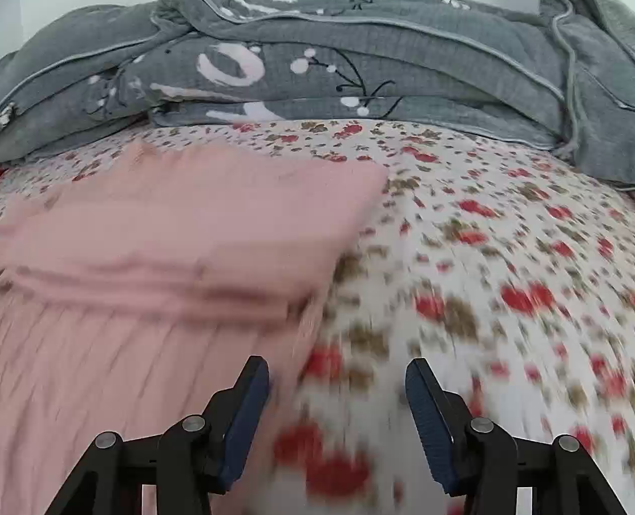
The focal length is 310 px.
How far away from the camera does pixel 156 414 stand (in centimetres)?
11.3

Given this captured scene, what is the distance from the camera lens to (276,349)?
135 millimetres

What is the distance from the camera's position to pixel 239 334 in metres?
0.141

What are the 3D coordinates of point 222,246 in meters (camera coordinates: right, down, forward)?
(-0.052, -0.006, 0.164)

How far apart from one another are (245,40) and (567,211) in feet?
1.433

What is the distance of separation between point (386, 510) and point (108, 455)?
93mm

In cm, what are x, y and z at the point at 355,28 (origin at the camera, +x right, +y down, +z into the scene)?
(4.0, -28.2, 30.2)

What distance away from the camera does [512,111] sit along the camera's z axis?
320mm

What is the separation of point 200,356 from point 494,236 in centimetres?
20.1

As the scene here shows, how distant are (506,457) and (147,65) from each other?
0.526 meters

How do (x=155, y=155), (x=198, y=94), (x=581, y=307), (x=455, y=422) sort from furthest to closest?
(x=198, y=94), (x=155, y=155), (x=581, y=307), (x=455, y=422)

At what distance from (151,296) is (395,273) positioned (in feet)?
0.455

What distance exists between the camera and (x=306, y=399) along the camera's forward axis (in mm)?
118

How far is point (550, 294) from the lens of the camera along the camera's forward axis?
0.150 metres

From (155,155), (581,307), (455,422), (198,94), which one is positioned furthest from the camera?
(198,94)

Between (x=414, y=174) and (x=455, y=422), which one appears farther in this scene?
(x=414, y=174)

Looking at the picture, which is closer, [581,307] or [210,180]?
[581,307]

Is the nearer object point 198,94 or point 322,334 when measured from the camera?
point 322,334

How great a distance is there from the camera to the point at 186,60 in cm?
33.3

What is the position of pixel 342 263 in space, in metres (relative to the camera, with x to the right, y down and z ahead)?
(0.015, 0.004, 0.181)

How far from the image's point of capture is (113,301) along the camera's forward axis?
0.158 metres

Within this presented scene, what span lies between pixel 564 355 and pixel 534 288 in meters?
0.049

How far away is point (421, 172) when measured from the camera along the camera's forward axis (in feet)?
0.874
